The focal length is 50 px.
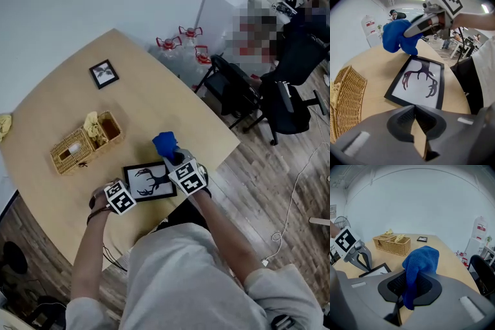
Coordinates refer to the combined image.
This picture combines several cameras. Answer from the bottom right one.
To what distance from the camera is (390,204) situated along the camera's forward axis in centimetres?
67.2

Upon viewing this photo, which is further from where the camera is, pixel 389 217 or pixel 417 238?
pixel 389 217

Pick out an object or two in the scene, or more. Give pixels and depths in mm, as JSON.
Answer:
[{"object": "cloth", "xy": [419, 265], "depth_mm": 88}]

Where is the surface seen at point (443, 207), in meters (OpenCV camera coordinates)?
(0.533, -0.666, 0.606)

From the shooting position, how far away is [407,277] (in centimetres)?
8.7

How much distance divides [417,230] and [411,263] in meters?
0.840

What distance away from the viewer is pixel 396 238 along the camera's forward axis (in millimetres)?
384

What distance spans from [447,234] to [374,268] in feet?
3.623

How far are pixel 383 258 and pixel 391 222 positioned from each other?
0.823 meters

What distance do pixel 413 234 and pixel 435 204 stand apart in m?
0.651

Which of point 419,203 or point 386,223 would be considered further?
point 386,223

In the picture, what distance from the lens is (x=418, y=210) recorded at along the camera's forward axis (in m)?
0.690

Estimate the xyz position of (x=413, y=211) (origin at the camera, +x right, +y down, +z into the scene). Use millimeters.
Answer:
(22, -605, 708)

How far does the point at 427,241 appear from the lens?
1.750ft

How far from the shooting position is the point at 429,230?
82.0 centimetres

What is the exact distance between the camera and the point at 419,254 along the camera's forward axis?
0.096 metres

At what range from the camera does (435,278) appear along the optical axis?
2.55 inches

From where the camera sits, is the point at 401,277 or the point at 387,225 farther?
the point at 387,225
